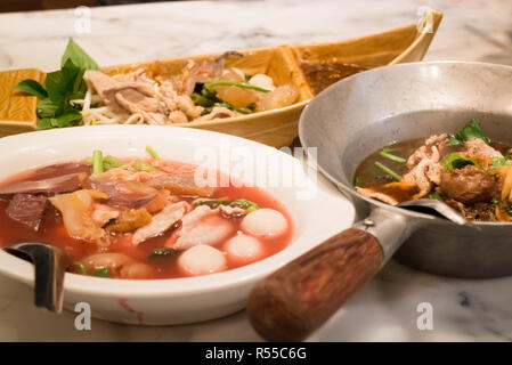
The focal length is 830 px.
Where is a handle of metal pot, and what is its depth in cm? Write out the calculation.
Location: (324, 277)
Endpoints: (254, 329), (406, 217)
Span in the image = √((406 - 254)² + (329 - 217)²) = 189 px
Real span ≈ 12.6 cm
Distance from the camera = focal length × real span / span in the image = 830 × 12.6 / 189 = 55.3 cm
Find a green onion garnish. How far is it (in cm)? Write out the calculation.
Location: (232, 83)
Endpoints: (204, 84), (269, 90)
Span in the image = √((269 - 204)² + (90 - 84)²) = 65 px
Real span ≈ 6.9 cm
Distance from the camera = focal length × real span / span in the image = 830 × 6.9 / 65 = 88.1 cm
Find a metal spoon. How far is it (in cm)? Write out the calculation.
Location: (45, 272)
Endpoints: (32, 242), (61, 311)
Span in the image = √((61 - 32)² + (311 - 242)²) = 75 px
Real span ≈ 5.2 cm
Distance from the camera = focal length × real span / span in the image = 830 × 5.2 / 75 = 57.5 cm
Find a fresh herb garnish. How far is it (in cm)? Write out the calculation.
Location: (61, 89)
Endpoints: (40, 128), (81, 48)
Span in the image = √((81 - 40)² + (128 - 48)²) = 90 px
Real span ≈ 9.0 cm
Distance from the camera = focal length × real span / span in the image = 830 × 9.0 / 90 = 83.0 cm
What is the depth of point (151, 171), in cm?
71.3
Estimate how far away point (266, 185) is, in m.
0.700
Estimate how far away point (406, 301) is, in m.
0.638
